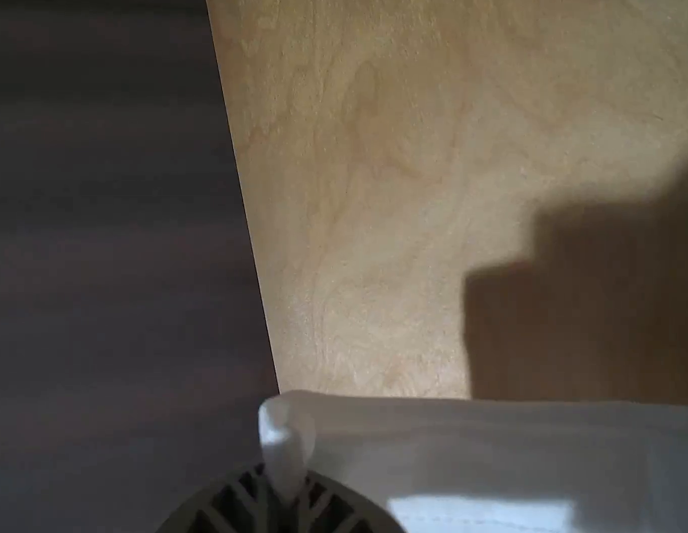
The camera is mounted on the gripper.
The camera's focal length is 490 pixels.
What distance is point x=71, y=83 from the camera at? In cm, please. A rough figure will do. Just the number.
72
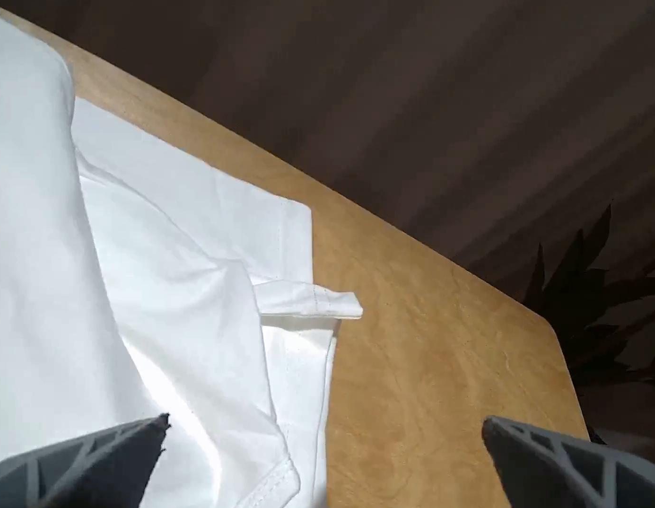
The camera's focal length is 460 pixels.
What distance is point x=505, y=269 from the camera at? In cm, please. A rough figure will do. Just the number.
117
